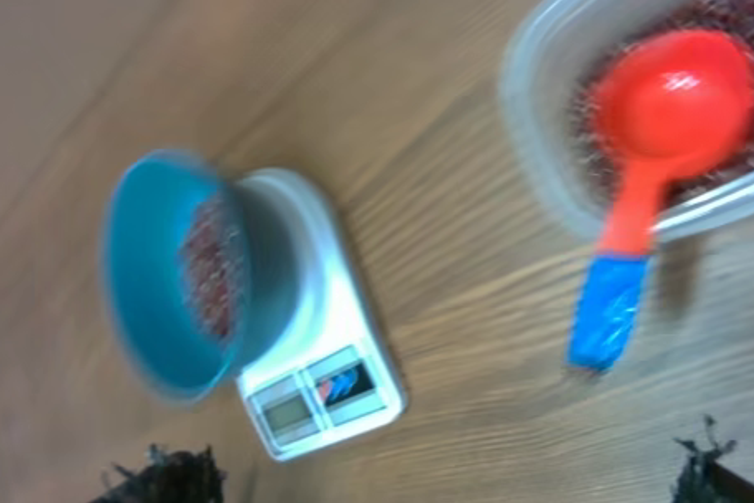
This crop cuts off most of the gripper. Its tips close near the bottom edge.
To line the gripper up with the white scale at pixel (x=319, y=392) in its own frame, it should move 10.2 cm left and 17.4 cm down.
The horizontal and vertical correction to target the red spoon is 9.8 cm right and 5.1 cm up.
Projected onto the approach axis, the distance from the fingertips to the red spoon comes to 17.4 cm.
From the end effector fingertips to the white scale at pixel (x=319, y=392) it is 33.5 cm.
